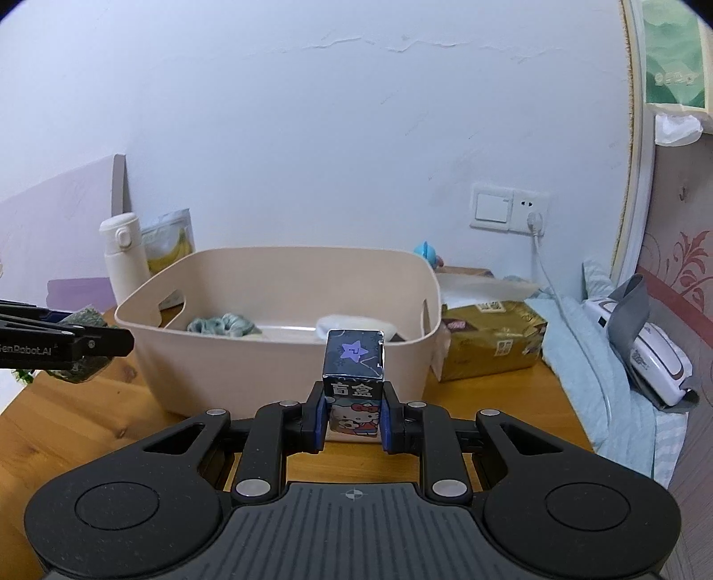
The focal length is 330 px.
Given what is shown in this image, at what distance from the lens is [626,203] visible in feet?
1.767

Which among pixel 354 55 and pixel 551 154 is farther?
pixel 551 154

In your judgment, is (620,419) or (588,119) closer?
(620,419)

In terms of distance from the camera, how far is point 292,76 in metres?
0.514

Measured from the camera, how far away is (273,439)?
76 millimetres

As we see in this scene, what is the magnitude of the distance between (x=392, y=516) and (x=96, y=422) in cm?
38.3

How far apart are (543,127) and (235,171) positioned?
0.634 meters

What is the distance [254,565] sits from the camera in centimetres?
3.8

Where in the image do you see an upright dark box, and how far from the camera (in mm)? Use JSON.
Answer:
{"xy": [354, 379], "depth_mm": 111}

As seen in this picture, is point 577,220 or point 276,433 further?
point 577,220

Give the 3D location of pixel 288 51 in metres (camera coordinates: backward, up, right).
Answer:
(-0.487, 0.505, -0.123)

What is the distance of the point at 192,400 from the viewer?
0.271m

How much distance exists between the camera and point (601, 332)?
41.9cm

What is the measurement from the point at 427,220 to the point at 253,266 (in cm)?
37.4

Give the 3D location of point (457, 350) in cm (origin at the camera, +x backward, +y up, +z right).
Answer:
(-33.1, -3.6, 10.9)

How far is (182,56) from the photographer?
19.09 inches

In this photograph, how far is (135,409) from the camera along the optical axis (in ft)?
1.000

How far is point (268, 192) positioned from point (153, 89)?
15.32 inches
